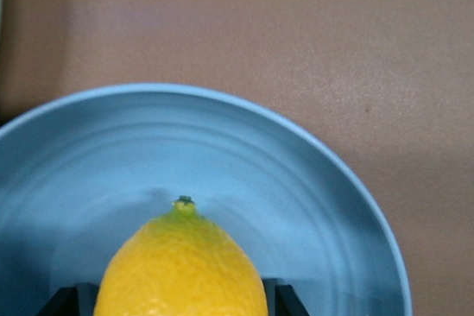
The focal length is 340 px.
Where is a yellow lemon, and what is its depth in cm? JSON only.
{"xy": [181, 298], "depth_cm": 9.6}
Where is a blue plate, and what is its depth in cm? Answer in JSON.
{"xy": [284, 168], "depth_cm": 12.9}
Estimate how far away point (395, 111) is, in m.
0.143
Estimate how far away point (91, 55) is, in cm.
14.0
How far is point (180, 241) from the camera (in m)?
0.108
